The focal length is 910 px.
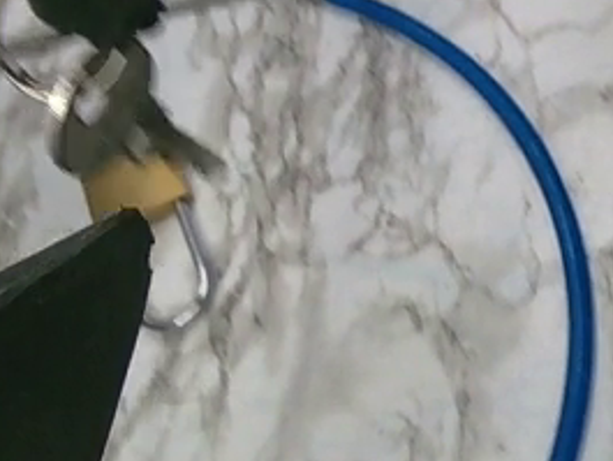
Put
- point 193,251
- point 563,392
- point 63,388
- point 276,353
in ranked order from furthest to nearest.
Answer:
point 193,251 → point 276,353 → point 563,392 → point 63,388

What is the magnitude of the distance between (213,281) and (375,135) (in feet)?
0.381

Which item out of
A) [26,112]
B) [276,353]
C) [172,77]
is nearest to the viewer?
[276,353]

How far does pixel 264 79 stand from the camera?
0.542 meters

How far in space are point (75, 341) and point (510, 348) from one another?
32.1 centimetres

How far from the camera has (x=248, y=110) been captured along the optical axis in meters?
0.538

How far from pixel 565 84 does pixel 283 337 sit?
19.6cm

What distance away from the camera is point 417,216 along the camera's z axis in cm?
46.8

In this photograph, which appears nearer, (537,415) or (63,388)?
(63,388)

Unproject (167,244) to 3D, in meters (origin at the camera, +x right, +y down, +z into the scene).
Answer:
(-0.075, 0.006, 0.524)

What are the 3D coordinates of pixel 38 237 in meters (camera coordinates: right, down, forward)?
(-0.153, 0.002, 0.563)

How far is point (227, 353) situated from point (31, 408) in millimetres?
367

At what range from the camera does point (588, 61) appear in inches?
18.16

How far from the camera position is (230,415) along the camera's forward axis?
469 millimetres

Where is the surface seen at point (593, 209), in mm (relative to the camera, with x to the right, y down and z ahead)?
(140, -9, 431)

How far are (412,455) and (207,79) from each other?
26.0 cm

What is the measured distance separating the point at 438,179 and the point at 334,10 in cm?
13.7

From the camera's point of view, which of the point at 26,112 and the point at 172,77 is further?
the point at 26,112

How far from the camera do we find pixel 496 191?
1.494 feet

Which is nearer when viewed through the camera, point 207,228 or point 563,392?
point 563,392

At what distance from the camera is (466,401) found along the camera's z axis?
0.423m

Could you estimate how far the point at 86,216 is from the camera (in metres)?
0.555

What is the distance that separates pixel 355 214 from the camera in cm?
48.3
